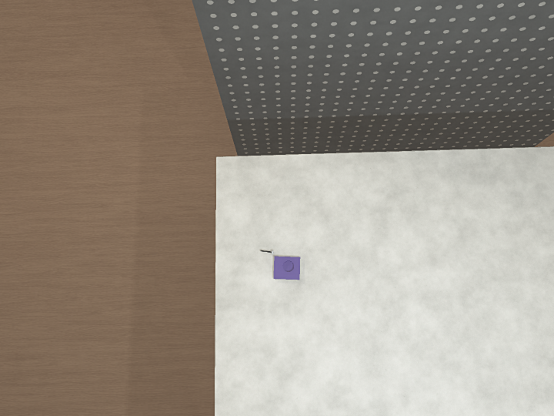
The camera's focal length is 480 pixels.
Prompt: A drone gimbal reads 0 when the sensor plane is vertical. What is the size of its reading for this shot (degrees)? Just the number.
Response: 76

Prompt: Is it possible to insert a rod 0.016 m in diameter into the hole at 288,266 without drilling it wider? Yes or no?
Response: Yes

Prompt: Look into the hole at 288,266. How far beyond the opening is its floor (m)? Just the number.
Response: 0.007

